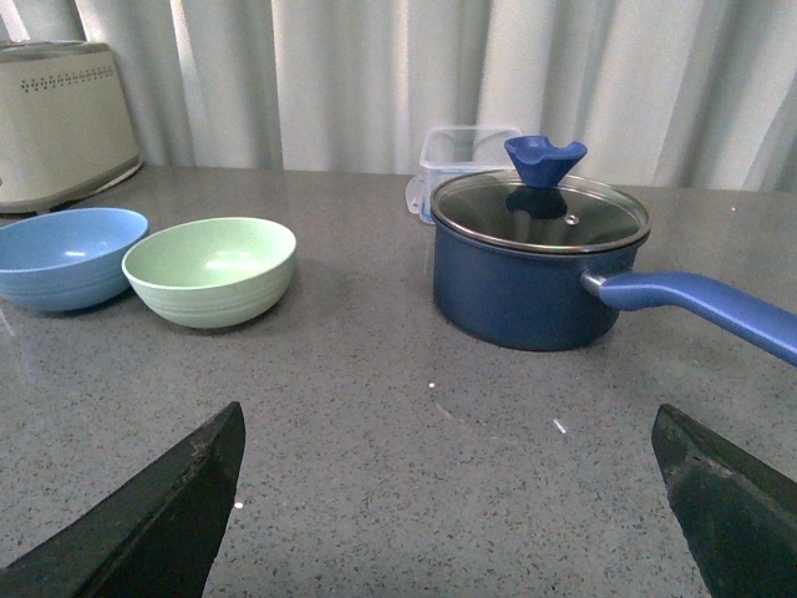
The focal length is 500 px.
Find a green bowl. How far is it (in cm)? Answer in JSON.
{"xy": [214, 273], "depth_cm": 46.7}
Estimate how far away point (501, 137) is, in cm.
71.7
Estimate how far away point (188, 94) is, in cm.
75.5
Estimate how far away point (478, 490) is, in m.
0.273
